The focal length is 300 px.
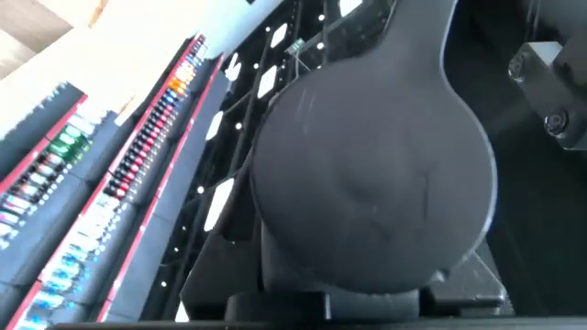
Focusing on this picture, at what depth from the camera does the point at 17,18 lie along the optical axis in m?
0.687

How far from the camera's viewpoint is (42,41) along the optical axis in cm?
72.3

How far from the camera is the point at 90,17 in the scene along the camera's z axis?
698 millimetres

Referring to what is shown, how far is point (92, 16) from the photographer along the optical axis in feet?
2.280

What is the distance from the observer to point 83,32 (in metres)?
0.707

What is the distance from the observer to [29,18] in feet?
2.257

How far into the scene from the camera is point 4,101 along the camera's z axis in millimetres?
524
